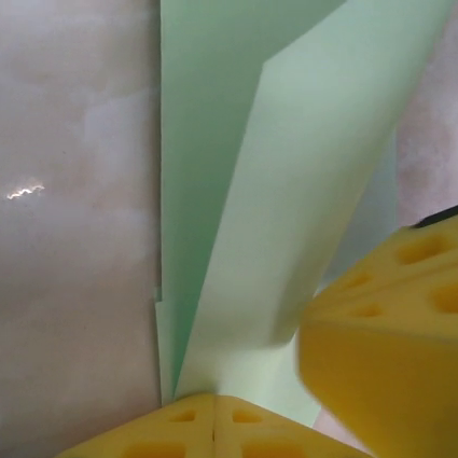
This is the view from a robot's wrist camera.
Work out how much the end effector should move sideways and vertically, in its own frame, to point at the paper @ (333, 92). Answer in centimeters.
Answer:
It's 2 cm right and 7 cm up in the gripper's frame.
